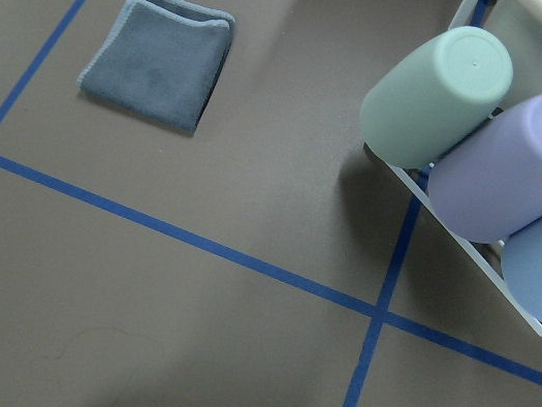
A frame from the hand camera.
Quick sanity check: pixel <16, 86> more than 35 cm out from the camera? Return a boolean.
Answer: True
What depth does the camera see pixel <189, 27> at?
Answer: 48.2 cm
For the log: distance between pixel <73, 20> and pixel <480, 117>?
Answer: 41.6 cm
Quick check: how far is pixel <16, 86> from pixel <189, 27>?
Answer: 18.2 cm
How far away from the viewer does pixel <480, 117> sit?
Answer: 31.7 cm
